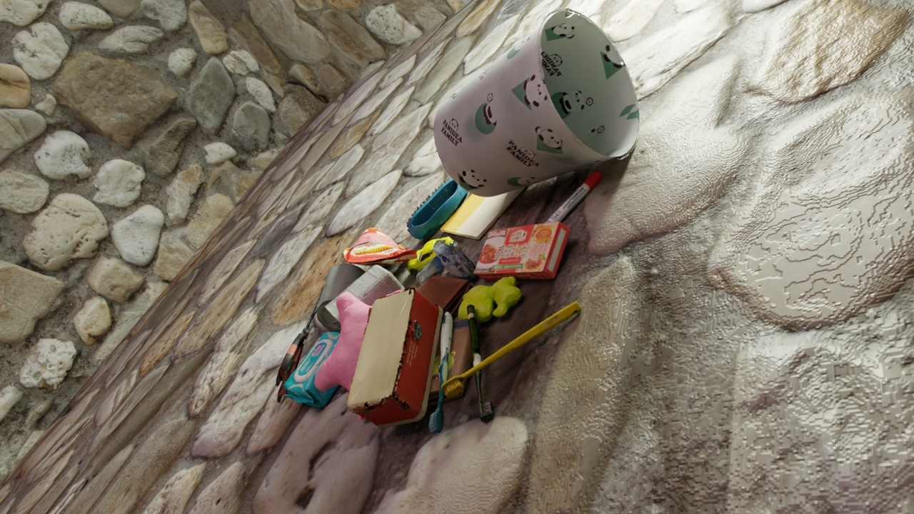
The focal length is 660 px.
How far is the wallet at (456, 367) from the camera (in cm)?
86.1
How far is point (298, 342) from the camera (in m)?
1.154
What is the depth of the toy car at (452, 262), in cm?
103.2
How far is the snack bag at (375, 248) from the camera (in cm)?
120.0
